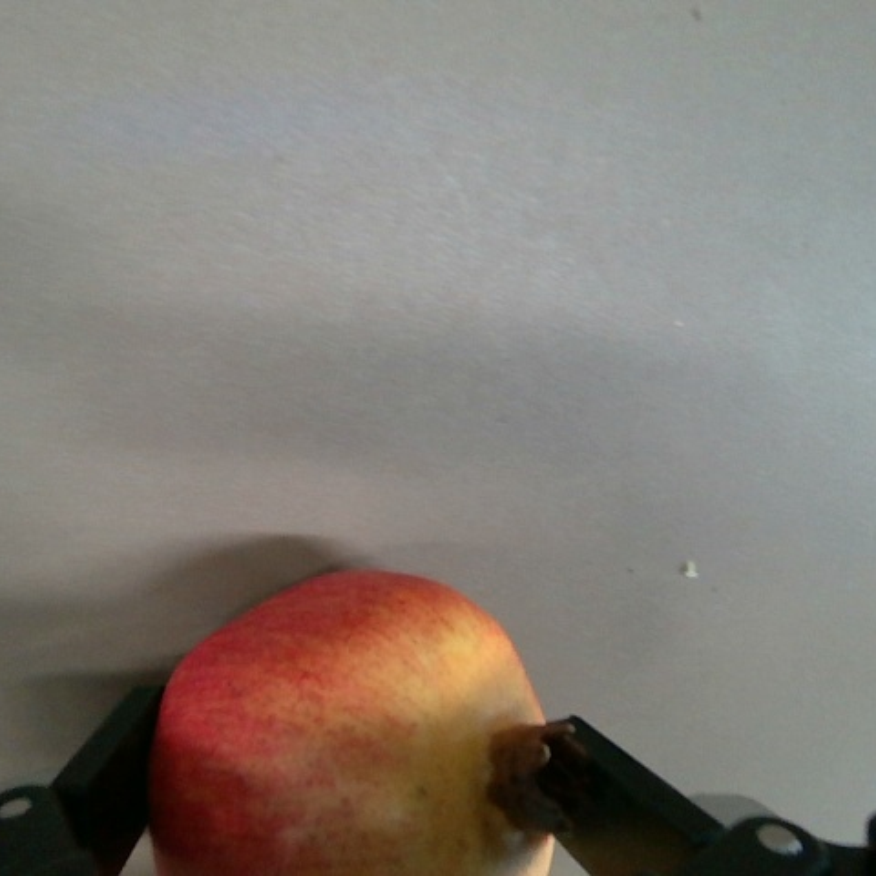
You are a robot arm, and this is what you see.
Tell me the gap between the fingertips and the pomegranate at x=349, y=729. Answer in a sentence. It measures 1.9 inches.
